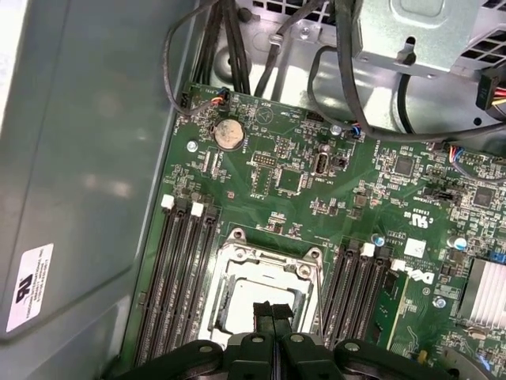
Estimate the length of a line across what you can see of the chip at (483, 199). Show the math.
Real size: about 1.3 cm
Edge pixels: (481, 206), (487, 188)
Size in the image = sqrt((487 - 481)^2 + (206 - 188)^2) = 19 px
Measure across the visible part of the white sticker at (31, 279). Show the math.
Real size: about 3.0 cm
Edge pixels: (22, 323), (38, 247)
Size in the image = sqrt((38 - 22)^2 + (323 - 247)^2) = 78 px
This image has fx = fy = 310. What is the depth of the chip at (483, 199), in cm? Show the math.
Distance from the camera = focal length * real size / size in the image = 310 * 1.3 / 19 = 21.2 cm
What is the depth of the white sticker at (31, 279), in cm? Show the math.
Distance from the camera = focal length * real size / size in the image = 310 * 3.0 / 78 = 11.9 cm
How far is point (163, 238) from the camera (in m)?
0.221
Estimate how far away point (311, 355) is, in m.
0.096
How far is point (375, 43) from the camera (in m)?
0.133
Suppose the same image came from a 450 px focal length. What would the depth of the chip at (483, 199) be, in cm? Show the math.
Distance from the camera = focal length * real size / size in the image = 450 * 1.3 / 19 = 30.8 cm
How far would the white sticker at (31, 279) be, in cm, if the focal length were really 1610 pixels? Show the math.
Distance from the camera = focal length * real size / size in the image = 1610 * 3.0 / 78 = 61.9 cm
